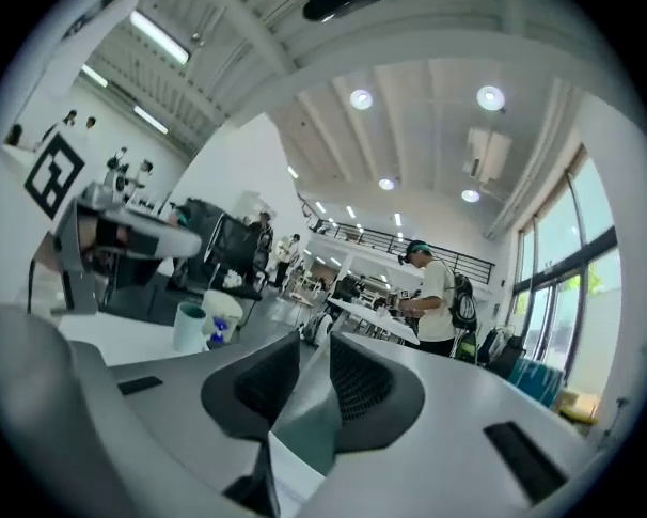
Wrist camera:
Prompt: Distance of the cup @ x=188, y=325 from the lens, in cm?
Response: 30.4

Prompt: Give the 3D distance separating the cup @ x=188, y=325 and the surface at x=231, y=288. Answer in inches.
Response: 34.8

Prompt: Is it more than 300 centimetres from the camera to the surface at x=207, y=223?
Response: nope

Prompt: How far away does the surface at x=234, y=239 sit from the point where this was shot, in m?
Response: 1.427

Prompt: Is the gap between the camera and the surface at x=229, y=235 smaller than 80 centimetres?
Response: nope

